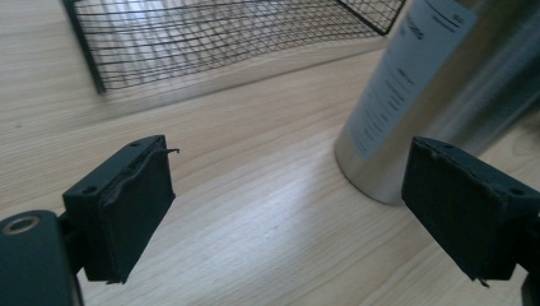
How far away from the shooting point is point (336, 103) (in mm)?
272

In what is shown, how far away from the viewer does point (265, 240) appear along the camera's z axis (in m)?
0.18

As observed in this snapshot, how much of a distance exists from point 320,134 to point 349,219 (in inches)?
3.15

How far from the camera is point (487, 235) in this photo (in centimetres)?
6.7

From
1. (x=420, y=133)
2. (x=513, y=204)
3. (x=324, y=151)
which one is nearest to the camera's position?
(x=513, y=204)

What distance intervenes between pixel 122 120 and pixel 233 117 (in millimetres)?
88

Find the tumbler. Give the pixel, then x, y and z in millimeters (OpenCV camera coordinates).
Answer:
(433,96), at (86, -30, 145)

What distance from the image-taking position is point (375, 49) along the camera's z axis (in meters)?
0.35

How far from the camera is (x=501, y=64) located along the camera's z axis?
122mm

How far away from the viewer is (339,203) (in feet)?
0.67

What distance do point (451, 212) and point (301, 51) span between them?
0.28 m

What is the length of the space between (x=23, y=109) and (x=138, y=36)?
128 mm

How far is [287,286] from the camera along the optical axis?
163 millimetres

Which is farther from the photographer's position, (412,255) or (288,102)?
(288,102)

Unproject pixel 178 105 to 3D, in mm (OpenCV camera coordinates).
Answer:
(-79, -41, 238)

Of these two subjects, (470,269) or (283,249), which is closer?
(470,269)

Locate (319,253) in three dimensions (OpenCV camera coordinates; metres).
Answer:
(0.032, 0.064, 0.178)

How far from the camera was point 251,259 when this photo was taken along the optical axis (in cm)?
16.9

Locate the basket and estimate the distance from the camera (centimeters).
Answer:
(222, 32), 31.7 centimeters
